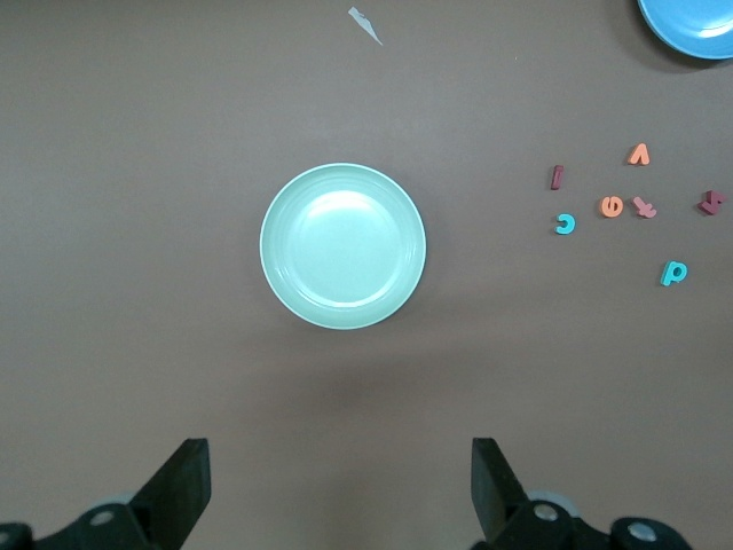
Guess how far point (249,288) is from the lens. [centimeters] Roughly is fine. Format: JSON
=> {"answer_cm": 56}
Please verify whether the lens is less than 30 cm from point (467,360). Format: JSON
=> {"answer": false}
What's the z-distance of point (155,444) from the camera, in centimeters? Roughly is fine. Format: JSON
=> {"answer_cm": 59}
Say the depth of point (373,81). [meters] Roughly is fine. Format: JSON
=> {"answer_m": 0.52}
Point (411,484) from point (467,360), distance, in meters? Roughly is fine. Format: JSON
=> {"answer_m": 0.19}
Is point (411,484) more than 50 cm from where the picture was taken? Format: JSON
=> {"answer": true}
